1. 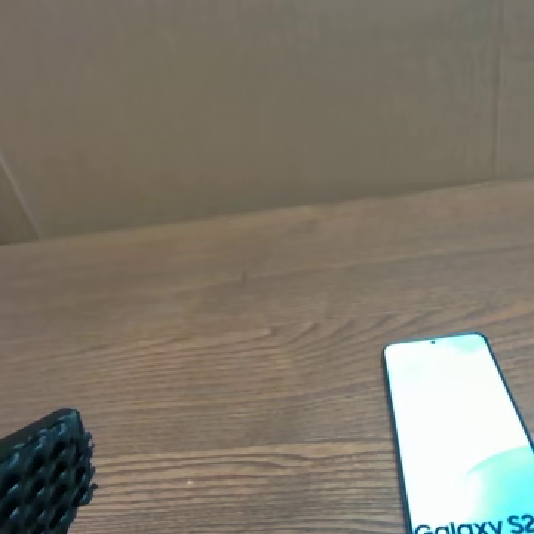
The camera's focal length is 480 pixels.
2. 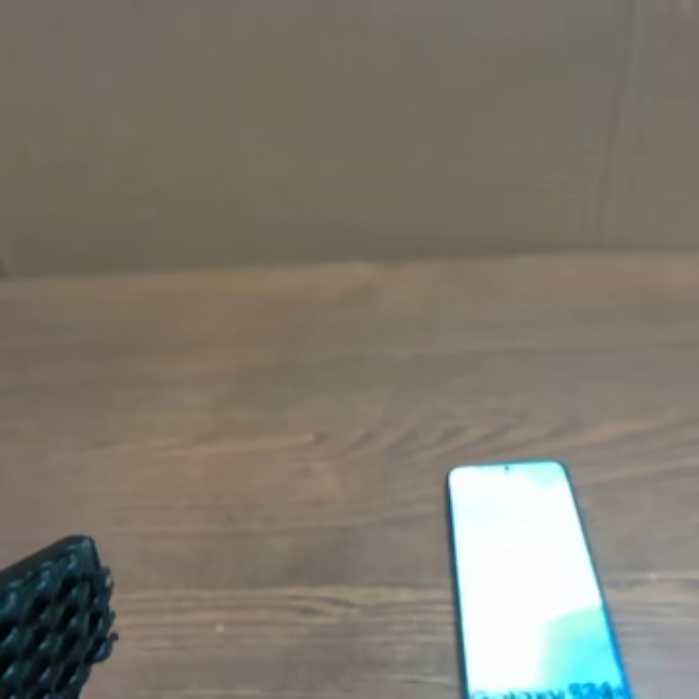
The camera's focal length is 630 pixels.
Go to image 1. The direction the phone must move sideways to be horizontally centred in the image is left.
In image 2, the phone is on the right.
